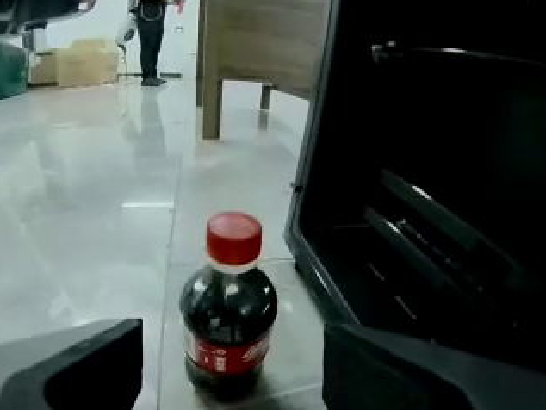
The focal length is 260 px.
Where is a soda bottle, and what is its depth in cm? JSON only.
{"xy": [229, 312], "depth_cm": 13.5}
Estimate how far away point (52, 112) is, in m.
1.314
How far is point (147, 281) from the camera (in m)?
0.297
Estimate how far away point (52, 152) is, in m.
0.692
